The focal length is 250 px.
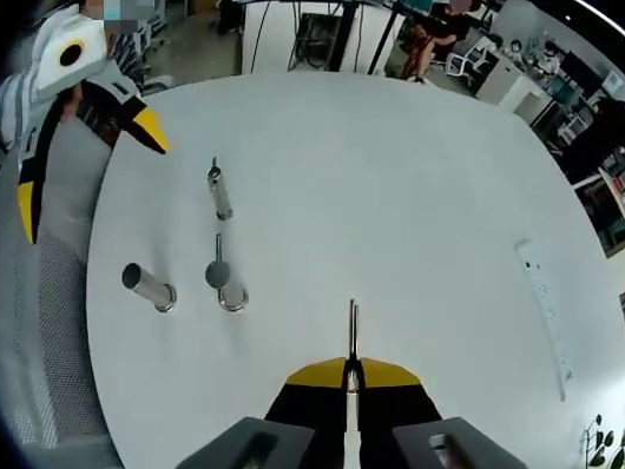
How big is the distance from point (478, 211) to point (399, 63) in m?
2.247

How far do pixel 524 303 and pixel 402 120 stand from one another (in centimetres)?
35.3

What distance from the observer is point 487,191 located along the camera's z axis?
1.106ft

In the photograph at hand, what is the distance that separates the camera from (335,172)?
0.971 feet

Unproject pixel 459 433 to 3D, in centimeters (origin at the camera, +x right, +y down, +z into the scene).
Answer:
(3.8, 5.4, 4.3)

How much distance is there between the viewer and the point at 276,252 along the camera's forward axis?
0.236 meters

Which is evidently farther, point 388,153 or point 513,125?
point 513,125

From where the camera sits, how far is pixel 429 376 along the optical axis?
19.3cm

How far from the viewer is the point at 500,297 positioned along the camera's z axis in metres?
0.245

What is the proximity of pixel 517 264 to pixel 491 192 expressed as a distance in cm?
13.2

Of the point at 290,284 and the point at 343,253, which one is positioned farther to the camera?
the point at 343,253

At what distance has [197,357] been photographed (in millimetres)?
179

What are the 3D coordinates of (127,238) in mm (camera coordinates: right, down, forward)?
(-204, 1, 220)

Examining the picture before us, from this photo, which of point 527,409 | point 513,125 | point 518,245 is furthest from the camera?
point 513,125

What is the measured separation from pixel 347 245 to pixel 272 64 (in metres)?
1.951

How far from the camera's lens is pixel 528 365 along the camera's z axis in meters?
0.201

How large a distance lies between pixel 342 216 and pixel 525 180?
0.458 meters

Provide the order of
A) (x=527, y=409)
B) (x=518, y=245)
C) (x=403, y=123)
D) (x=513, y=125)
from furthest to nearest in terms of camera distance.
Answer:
(x=513, y=125) > (x=403, y=123) > (x=518, y=245) > (x=527, y=409)

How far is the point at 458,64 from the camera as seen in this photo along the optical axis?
1582mm

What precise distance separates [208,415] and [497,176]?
0.552 metres

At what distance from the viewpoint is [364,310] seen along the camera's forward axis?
220 millimetres

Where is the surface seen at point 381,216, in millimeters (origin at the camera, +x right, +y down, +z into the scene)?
(77, -21, 274)

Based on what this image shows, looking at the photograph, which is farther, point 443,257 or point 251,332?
point 443,257
